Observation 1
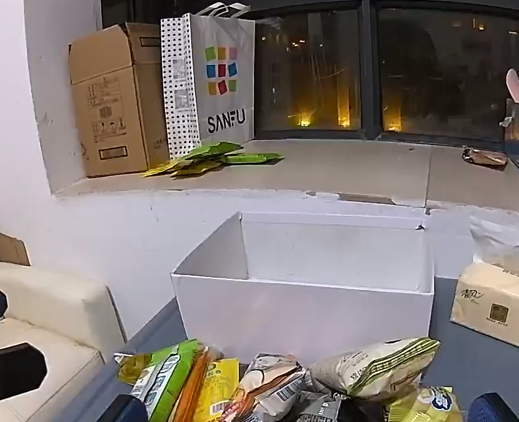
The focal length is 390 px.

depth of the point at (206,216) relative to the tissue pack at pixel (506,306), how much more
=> 342 mm
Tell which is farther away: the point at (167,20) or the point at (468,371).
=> The point at (167,20)
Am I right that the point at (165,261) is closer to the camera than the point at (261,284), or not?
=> No
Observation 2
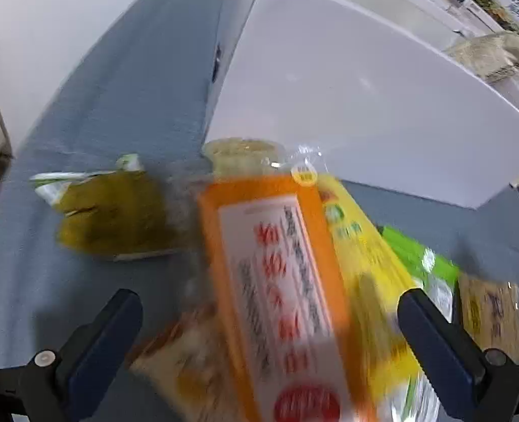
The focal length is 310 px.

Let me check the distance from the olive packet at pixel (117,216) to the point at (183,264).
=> 43 mm
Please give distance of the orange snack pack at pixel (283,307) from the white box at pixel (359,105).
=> 109 mm
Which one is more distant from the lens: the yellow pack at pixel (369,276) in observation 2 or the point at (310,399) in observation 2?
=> The yellow pack at pixel (369,276) in observation 2
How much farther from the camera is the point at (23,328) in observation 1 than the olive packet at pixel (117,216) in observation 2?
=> 892 mm
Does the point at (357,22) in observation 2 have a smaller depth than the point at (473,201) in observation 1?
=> Yes
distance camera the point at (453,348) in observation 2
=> 70 mm
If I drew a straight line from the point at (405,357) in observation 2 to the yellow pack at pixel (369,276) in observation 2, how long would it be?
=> 43 mm
